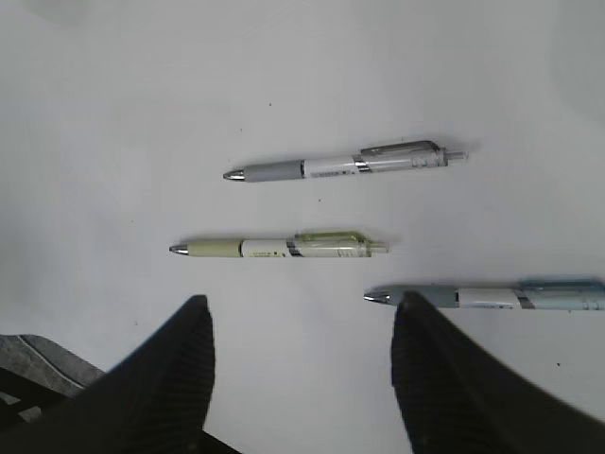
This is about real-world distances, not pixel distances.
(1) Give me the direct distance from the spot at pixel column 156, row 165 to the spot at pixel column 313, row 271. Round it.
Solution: 13 cm
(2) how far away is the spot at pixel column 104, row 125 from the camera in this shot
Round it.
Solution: 33 cm
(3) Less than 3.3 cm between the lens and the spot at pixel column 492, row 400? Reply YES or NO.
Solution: NO
